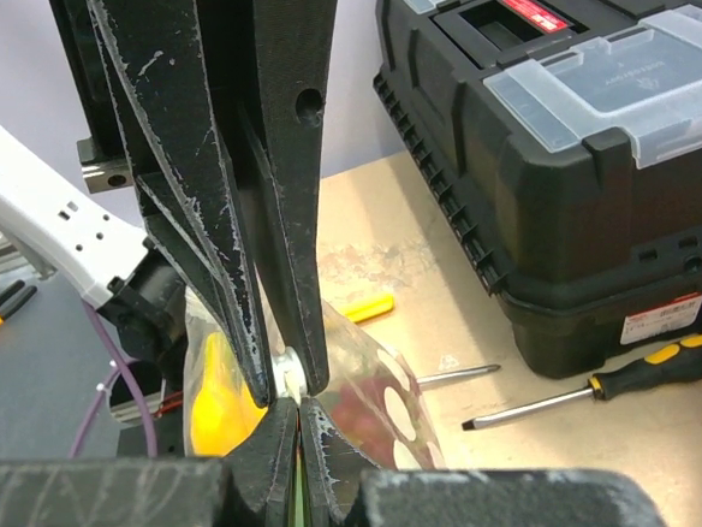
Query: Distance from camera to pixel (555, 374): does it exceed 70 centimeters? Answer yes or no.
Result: No.
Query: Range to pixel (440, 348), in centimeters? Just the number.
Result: 47.4
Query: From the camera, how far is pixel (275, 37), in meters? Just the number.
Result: 0.117
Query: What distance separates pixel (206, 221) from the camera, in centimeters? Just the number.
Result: 12.5
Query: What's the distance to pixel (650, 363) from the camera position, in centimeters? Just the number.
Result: 39.3
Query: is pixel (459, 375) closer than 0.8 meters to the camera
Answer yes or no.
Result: Yes.
